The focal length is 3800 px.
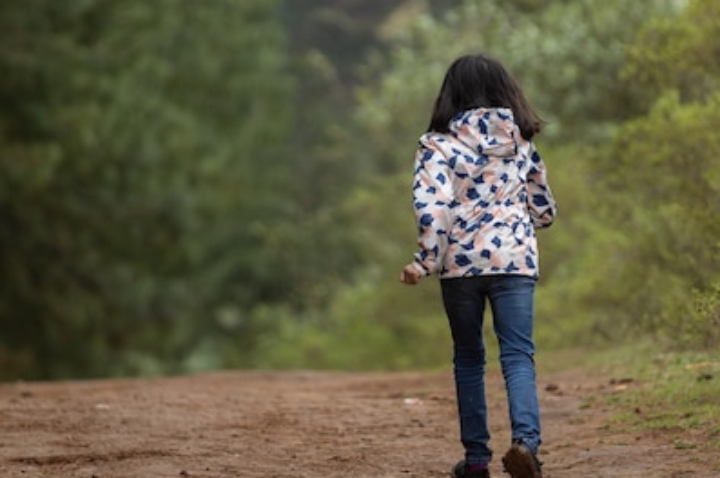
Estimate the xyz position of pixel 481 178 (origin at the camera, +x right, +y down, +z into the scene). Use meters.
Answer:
(0.51, -0.26, 15.98)

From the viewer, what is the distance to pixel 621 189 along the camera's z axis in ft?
99.3

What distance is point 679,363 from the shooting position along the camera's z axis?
78.9 ft

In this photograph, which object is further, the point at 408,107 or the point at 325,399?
the point at 408,107

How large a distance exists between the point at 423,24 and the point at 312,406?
1208 inches

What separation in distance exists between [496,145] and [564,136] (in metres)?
28.9

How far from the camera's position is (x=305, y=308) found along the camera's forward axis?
76.4m

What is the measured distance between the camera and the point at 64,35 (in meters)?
45.4

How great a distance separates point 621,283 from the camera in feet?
101

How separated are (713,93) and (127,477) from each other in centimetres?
1225

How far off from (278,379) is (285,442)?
11.9m

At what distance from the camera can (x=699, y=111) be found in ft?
86.4

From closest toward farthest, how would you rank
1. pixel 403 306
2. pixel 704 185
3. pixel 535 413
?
pixel 535 413, pixel 704 185, pixel 403 306

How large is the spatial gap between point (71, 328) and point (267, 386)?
92.5 feet

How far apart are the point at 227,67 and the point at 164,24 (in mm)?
18665

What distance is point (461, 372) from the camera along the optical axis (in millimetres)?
16188

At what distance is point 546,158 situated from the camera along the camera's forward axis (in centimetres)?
4647

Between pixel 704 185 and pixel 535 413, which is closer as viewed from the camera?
pixel 535 413

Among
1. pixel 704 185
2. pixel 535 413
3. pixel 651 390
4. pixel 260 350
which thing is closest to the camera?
pixel 535 413

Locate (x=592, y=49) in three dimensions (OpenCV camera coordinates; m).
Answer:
(2.62, -2.14, 42.90)

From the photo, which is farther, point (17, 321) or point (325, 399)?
point (17, 321)

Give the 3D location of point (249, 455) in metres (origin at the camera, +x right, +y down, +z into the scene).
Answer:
(-0.53, 1.04, 18.29)

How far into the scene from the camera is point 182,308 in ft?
210
